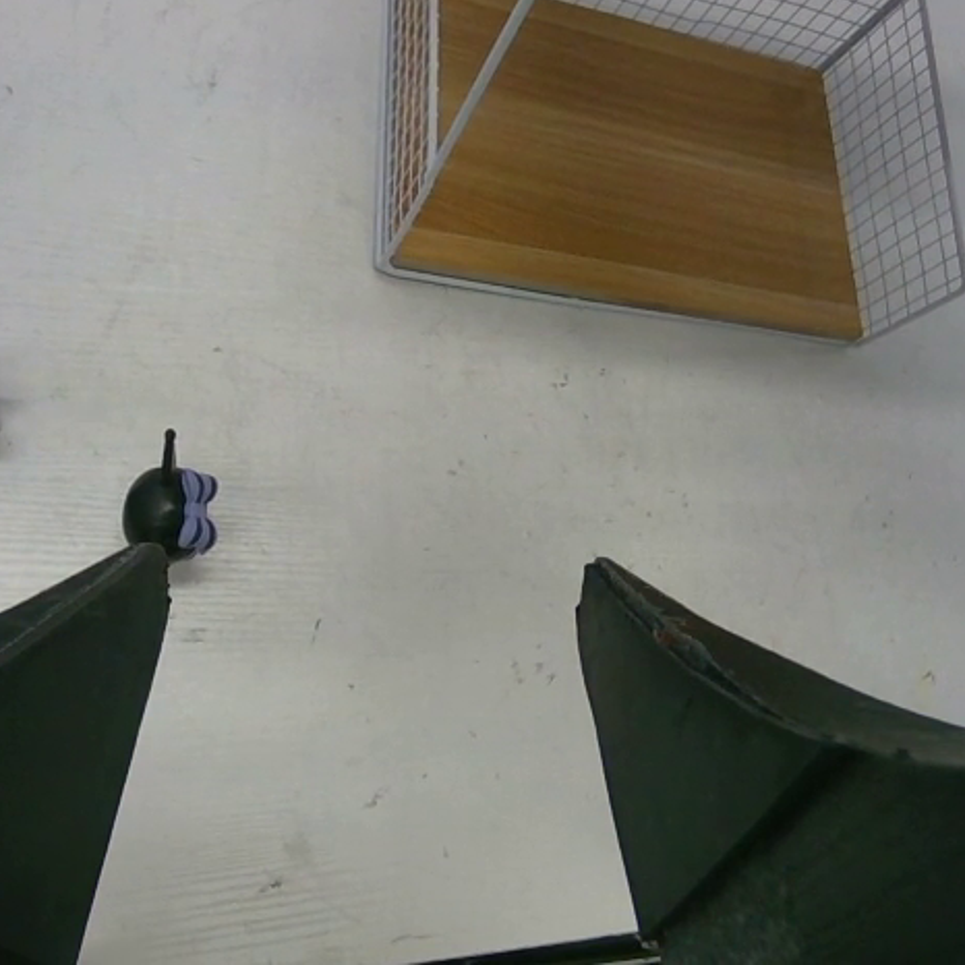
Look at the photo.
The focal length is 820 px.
To withdraw sideways from the small dark blue-purple toy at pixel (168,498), should the gripper move to the left or to the right?
right
Quick check: if the gripper pushes 0.2 metres straight ahead, do the fingertips go beyond the small dark blue-purple toy? Reply YES or NO.
YES.
